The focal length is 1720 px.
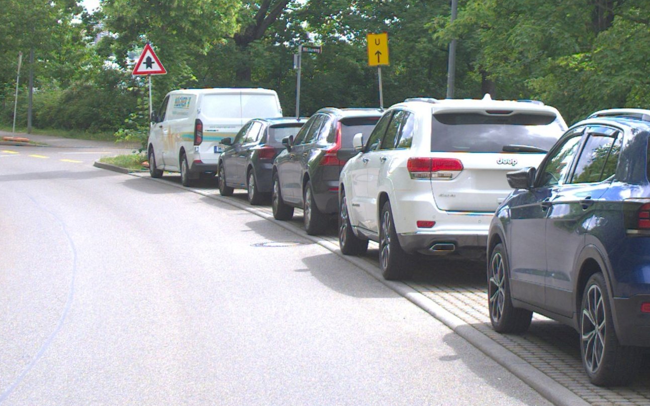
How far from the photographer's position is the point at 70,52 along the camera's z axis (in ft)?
233

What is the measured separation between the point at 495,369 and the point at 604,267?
4.98 ft

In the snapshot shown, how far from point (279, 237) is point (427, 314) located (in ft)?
28.8

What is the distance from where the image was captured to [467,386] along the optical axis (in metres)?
10.3

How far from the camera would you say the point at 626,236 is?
9473mm

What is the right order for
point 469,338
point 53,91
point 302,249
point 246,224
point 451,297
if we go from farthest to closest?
point 53,91 > point 246,224 > point 302,249 > point 451,297 > point 469,338

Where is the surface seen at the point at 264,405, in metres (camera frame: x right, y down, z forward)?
(-0.34, 1.13, 9.73)

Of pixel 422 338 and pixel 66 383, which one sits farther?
pixel 422 338

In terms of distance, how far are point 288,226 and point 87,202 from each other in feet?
26.2

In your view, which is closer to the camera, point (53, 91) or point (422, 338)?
point (422, 338)

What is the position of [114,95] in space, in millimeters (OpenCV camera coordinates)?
(-7258, -3698, 59429)

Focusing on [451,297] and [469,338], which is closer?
[469,338]

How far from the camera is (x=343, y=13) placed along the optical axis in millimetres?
59982

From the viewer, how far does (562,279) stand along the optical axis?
10.8m

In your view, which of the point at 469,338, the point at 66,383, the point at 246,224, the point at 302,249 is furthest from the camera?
the point at 246,224

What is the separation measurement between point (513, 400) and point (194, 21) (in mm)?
32021

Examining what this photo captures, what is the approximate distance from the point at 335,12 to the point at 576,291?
5059 centimetres

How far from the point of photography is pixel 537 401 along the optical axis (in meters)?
9.68

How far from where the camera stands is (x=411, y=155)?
16454 mm

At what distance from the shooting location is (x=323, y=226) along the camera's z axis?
2239 cm

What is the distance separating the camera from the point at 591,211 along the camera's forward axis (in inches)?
396

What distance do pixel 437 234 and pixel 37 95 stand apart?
51.9m

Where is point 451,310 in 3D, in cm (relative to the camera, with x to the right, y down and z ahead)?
(104, 87, 1420)
